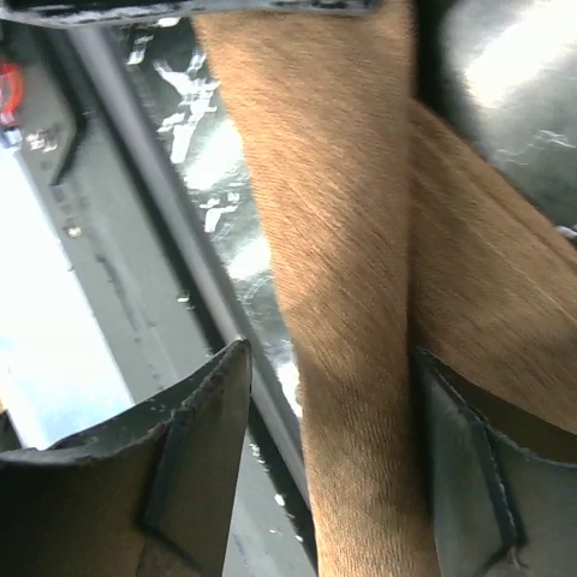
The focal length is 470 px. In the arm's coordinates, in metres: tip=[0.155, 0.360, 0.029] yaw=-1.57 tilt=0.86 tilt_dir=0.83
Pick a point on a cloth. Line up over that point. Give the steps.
Cloth: pixel (396, 233)
Spot straight below the gripper: (364, 334)
Gap right in the image ~ 0.029 m
Gap up in the image ~ 0.044 m
Image right, in the arm's axes = (cos(yaw), sin(yaw)) = (cos(-1.57), sin(-1.57)) = (0.001, -1.000)
Image up, in the arm's axes = (-sin(yaw), cos(yaw)) = (1.000, 0.001)
Move = gap right * image right + gap up * image up = 0.029 * (0.001, -1.000) + 0.044 * (1.000, 0.001) = (0.044, -0.029) m
Target = tip + move = (0.155, 0.360) + (0.044, -0.029) = (0.199, 0.331) m
Length of the move = sqrt(0.044**2 + (-0.029)**2) = 0.053 m
Lined up already (within 0.02 m)? 0.053 >= 0.02, so no
